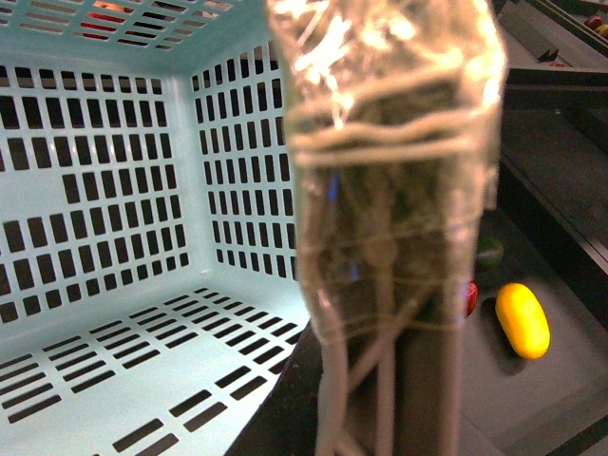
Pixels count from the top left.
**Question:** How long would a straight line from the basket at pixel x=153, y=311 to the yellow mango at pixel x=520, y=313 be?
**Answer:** It comes to 58.2 cm.

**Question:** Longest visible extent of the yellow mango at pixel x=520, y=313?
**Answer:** Approximately 12.5 cm.

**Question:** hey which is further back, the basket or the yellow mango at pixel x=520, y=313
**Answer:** I think the yellow mango.

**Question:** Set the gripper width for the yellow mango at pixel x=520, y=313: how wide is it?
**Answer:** Approximately 7.2 cm.

